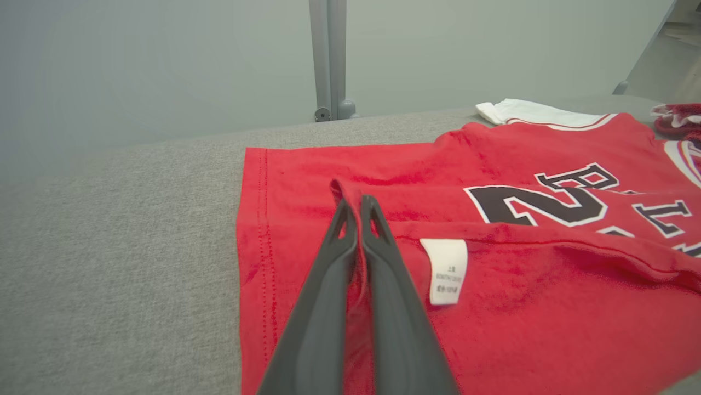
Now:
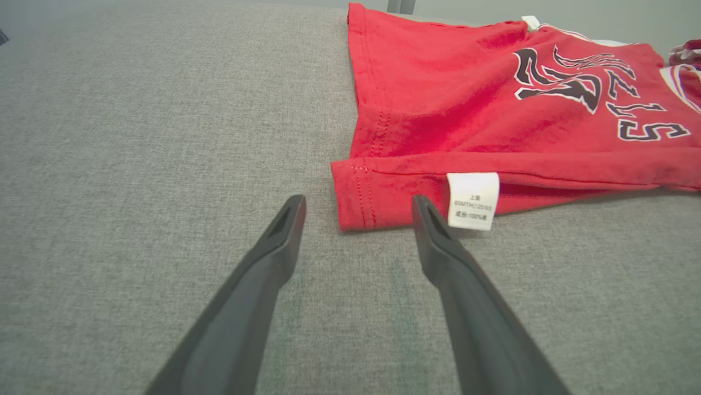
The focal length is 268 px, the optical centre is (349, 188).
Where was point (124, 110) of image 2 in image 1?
out of view
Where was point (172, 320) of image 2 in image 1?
out of view
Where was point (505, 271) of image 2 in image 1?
out of view
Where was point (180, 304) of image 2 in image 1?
out of view
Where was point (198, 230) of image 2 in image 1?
out of view
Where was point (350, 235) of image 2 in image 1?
out of view
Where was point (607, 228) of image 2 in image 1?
out of view
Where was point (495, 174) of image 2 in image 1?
moved
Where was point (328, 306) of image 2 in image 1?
out of view
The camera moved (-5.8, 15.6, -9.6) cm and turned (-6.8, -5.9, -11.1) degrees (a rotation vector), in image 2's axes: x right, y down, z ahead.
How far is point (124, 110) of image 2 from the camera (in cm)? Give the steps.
Match in image 1: out of view, so can't triangulate
Estimated depth ≈ 17.4 cm
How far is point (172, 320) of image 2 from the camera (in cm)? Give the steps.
Match in image 1: out of view, so can't triangulate
Estimated depth ≈ 11.0 cm
